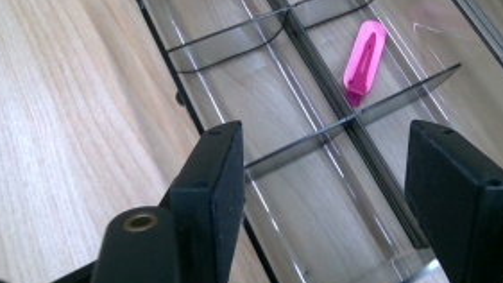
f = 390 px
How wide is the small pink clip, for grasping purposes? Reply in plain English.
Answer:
Width-wise, the small pink clip comes in at 14 millimetres.
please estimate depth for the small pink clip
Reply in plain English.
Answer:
In camera coordinates, the small pink clip has a depth of 196 millimetres.
